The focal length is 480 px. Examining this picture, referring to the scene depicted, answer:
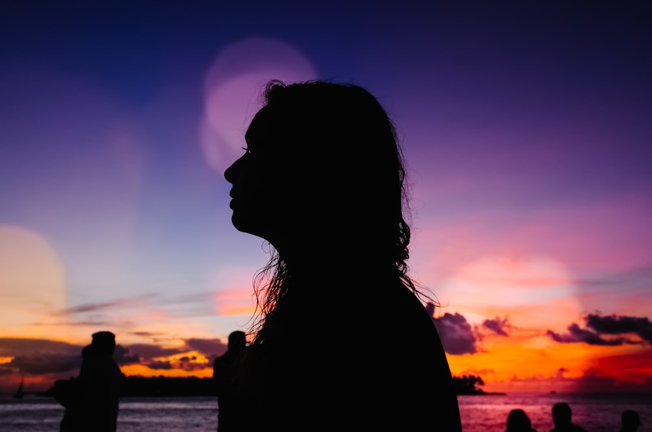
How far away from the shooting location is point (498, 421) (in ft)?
236

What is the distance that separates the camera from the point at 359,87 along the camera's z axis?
1.40m

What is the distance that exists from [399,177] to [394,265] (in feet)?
0.88

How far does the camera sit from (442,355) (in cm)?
104

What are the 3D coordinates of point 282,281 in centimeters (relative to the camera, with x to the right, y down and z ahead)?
(-14, 22, 156)

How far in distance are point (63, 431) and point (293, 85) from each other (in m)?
7.22

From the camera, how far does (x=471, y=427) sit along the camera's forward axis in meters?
61.0

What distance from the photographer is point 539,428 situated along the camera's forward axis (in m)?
73.7

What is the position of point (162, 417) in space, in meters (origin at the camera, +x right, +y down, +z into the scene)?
(-27.42, 33.88, 79.94)

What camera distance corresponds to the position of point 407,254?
57.2 inches

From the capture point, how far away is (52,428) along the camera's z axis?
191 feet

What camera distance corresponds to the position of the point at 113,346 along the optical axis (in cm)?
712

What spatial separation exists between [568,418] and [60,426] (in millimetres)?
8252

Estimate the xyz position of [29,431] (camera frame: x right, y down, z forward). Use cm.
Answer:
(-3389, 2459, 5434)

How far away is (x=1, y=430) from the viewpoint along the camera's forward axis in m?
55.9
